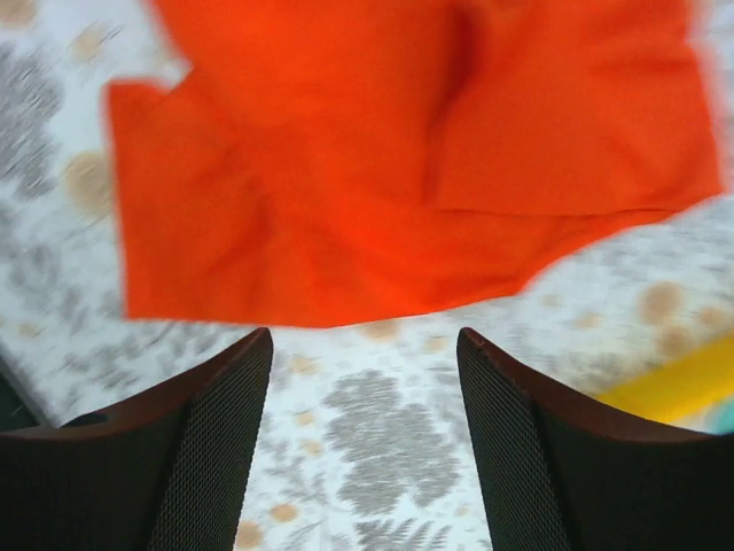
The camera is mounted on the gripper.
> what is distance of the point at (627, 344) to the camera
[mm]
385 mm.
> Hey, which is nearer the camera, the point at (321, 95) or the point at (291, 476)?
The point at (321, 95).
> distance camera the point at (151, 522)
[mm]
69 mm.
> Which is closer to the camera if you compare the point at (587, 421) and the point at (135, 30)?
The point at (587, 421).
